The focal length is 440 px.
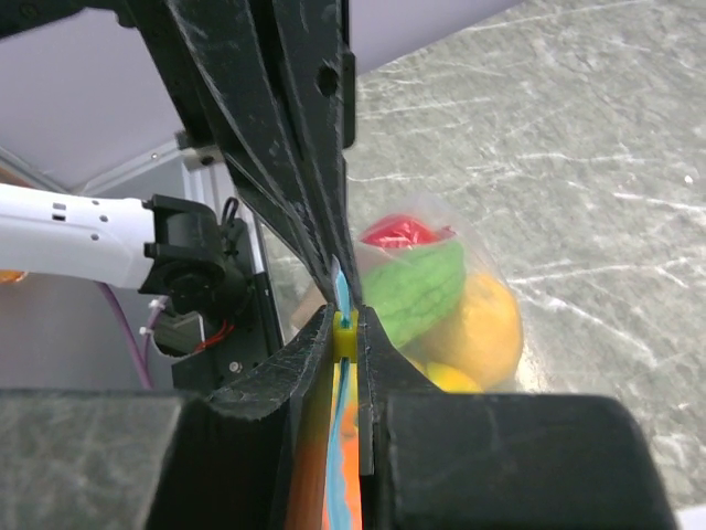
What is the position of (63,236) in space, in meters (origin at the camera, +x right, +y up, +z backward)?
(-0.216, 0.019, -0.312)

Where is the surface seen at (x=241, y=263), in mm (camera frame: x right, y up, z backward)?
(-140, -1, -506)

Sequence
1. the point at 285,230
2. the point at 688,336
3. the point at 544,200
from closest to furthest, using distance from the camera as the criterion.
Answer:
the point at 285,230
the point at 688,336
the point at 544,200

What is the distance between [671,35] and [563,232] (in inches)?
11.03

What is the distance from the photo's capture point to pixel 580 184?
44.1 centimetres

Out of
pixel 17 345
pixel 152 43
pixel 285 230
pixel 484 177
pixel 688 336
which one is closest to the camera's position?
pixel 152 43

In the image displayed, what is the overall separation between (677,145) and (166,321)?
1.898 ft

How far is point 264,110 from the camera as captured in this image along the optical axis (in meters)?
0.136

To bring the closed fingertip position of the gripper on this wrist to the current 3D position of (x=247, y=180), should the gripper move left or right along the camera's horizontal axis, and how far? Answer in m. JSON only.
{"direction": "left", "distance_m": 0.043}

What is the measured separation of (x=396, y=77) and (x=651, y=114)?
30.0 cm

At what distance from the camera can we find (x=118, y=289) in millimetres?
551

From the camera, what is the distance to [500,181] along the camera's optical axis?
18.43 inches

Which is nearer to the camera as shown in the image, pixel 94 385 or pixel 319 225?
pixel 319 225

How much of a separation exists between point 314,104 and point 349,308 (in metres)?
0.069

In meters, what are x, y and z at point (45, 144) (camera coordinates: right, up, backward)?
(-0.432, 0.163, -0.588)

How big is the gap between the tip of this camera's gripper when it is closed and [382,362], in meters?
0.057

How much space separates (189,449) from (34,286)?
0.710 metres

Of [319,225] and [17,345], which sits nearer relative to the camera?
[319,225]

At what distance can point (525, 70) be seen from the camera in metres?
0.523

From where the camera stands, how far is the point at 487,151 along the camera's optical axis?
48.9 cm

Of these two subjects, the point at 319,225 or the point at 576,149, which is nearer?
the point at 319,225

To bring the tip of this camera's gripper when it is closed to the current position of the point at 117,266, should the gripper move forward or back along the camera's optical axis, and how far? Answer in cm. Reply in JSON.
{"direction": "forward", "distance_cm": 19.4}

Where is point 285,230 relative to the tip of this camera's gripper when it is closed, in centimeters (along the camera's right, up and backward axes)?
(-2.7, 3.2, -3.3)

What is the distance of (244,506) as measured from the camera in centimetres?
5.5

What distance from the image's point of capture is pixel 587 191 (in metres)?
0.436

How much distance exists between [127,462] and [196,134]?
0.172 metres

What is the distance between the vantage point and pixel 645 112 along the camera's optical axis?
1.493 feet
